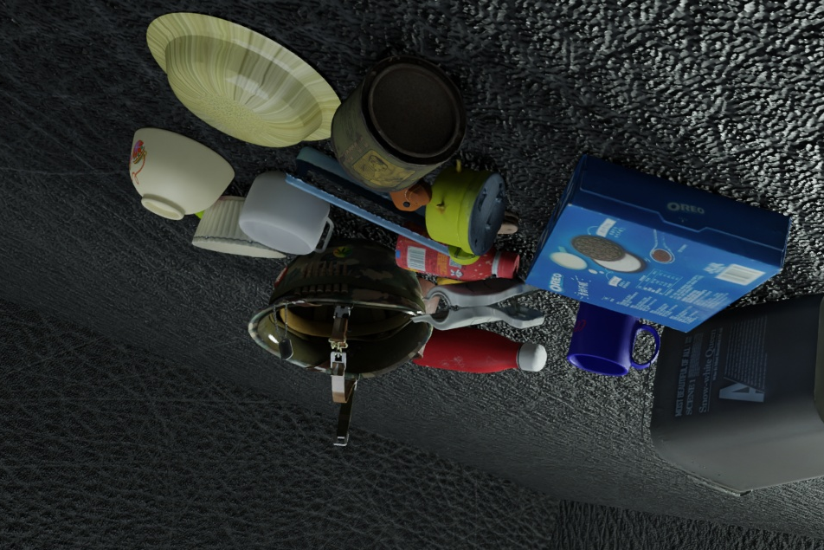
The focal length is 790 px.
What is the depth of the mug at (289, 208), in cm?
93.9
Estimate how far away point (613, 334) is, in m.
0.975
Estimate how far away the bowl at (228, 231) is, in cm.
100.3
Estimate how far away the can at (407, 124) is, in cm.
63.9
